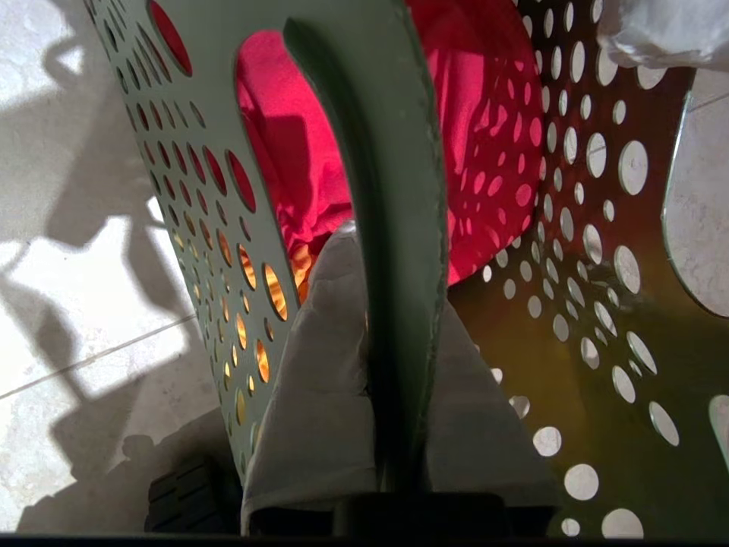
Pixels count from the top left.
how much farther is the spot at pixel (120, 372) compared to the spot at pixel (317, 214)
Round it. 11 centimeters
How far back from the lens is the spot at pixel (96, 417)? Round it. 45 centimeters
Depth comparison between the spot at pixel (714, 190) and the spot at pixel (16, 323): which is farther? the spot at pixel (714, 190)
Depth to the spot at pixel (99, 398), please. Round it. 44 centimeters
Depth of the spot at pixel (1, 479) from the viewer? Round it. 42 centimeters
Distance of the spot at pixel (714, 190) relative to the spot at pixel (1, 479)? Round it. 96 centimeters
